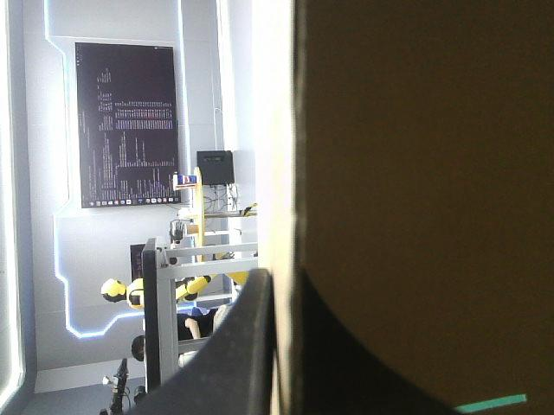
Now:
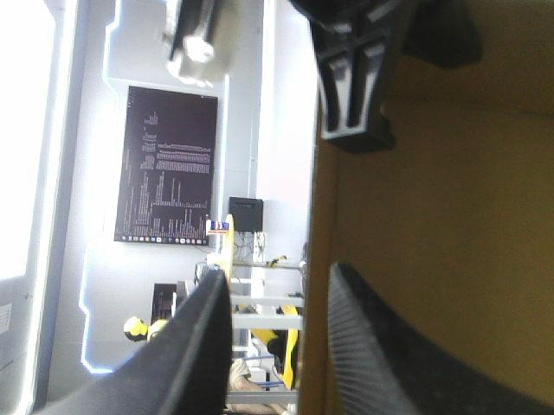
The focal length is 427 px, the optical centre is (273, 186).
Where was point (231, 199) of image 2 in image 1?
[199, 153]
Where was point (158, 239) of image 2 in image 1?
[128, 202]
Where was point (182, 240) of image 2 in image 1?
[153, 200]
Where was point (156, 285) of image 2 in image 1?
[132, 247]
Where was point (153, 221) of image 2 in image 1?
[120, 184]
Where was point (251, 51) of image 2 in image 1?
out of view
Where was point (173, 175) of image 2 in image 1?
[135, 135]
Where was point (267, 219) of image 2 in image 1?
[238, 170]
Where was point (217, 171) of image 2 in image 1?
[181, 126]
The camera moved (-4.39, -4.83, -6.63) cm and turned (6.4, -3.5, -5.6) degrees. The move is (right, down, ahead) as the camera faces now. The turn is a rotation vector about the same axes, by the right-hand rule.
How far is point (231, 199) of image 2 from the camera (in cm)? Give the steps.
Same point in image 1: (199, 153)
Lens distortion: small
Corrected for the turn = (199, 153) rotated by (-6.4, 3.5, 5.6) degrees = (227, 195)
Shift in x = 227 - 231 = -4 px, too small to triangulate
Depth ≈ 569.8 cm
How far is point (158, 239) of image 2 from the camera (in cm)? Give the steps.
Same point in image 1: (128, 202)
Lens distortion: small
Corrected for the turn = (128, 202) rotated by (-6.4, 3.5, 5.6) degrees = (152, 236)
Shift in x = 152 - 158 = -6 px, too small to triangulate
Depth ≈ 543.0 cm
